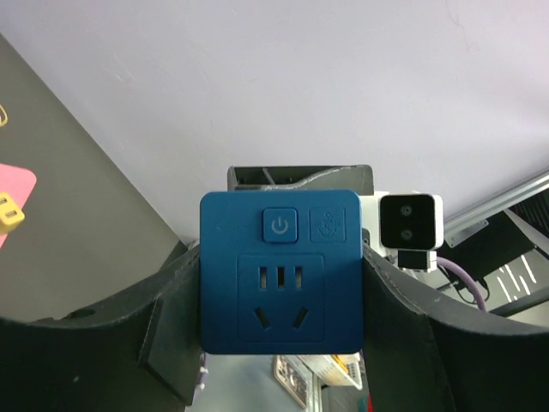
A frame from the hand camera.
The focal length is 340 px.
**Question:** Give the pixel coordinates of the blue plug block. Write "None" for anything that's not in the picture.
**Answer:** column 280, row 270

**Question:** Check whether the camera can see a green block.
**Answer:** Nope.

